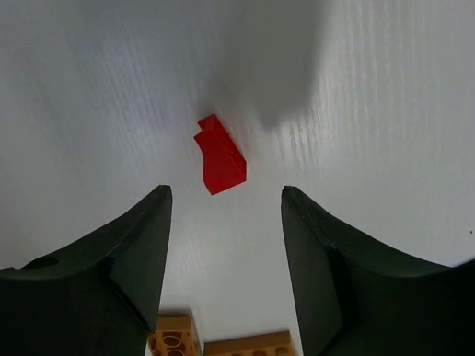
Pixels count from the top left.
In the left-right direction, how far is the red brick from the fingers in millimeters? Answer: Just about 1 millimetre left.
